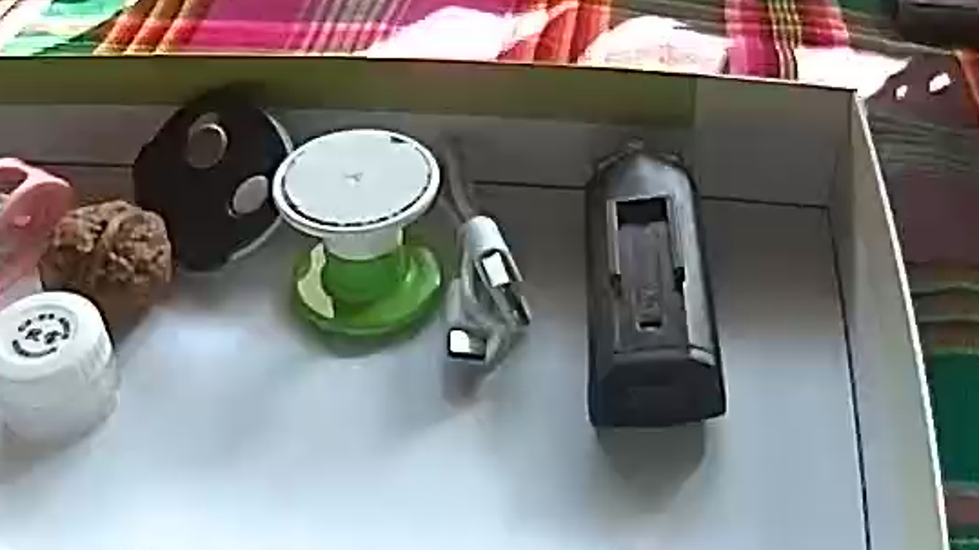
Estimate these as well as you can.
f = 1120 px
To carry something from the green-and-white spool over to the white cap at (51, 358), which direction in the camera image does the arm travel, right or left?
[A] right [B] left
Answer:
B
If the brown walnut is handed over to where the green-and-white spool sits, which way does it travel in the image, right or left?
[A] left [B] right
Answer:
B
If this photo were printed and then turned round through a full circle, which side would the brown walnut be on, left or right?
[A] left [B] right
Answer:
A
If you kept only the pixel columns with index below width / 2, would the part of the shallow white box at (901, 398) still be visible?
[A] no [B] yes
Answer:
A
Suppose the picture is shown in a mirror. Does the shallow white box at (901, 398) then appear on the left?
[A] yes [B] no
Answer:
A
If a laser dot intended for the white cap at (51, 358) fell on the USB plug, would the dot be off to the left or right of where it should be?
[A] right [B] left
Answer:
A
